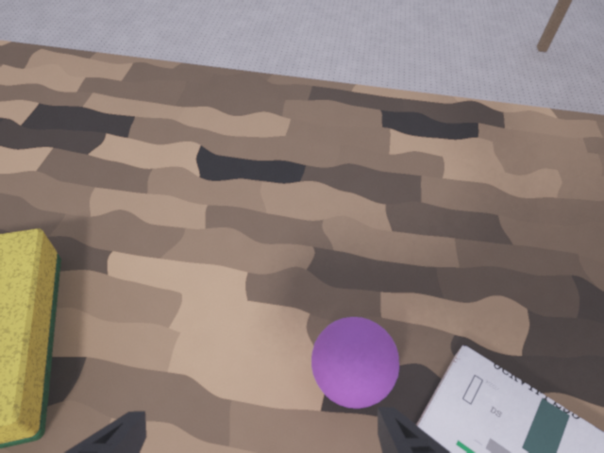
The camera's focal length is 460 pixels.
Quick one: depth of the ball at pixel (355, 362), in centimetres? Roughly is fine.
20 cm or so.
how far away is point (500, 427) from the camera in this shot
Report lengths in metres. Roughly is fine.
Looks like 0.21 m.
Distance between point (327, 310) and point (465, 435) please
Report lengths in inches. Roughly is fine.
Roughly 4 in.
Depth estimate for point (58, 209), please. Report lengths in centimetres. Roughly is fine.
Roughly 30 cm from the viewpoint.
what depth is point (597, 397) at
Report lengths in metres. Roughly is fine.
Estimated at 0.24 m.
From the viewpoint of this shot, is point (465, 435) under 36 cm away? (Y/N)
Y
